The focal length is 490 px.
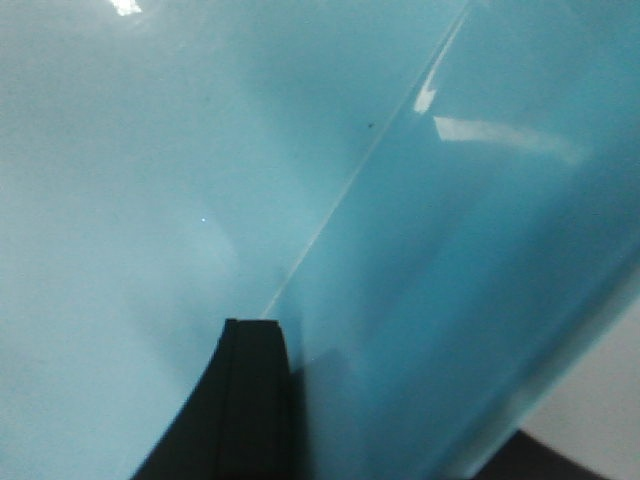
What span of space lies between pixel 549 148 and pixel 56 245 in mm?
123

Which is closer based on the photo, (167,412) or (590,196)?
(590,196)

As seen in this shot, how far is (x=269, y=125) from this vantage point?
0.129 m

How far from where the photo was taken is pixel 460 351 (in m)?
0.063

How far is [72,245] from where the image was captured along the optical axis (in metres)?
0.136

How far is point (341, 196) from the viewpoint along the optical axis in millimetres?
133

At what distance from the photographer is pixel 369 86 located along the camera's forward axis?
12.8cm

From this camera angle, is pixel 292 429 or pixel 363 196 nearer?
pixel 292 429

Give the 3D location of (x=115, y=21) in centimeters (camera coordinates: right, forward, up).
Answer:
(-4.9, 11.9, 4.8)

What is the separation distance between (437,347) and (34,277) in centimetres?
11.8

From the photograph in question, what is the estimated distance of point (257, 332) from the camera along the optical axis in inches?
3.87

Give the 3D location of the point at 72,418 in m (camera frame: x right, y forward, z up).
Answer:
(-0.076, 0.153, -0.060)

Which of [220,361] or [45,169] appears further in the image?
[45,169]

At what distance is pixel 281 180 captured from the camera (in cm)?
13.2

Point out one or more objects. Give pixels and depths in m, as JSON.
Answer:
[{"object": "blue box", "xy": [201, 150], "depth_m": 0.130}]

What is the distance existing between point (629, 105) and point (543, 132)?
0.65 inches

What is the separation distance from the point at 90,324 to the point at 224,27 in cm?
9.1

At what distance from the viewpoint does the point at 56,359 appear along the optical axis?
147 mm
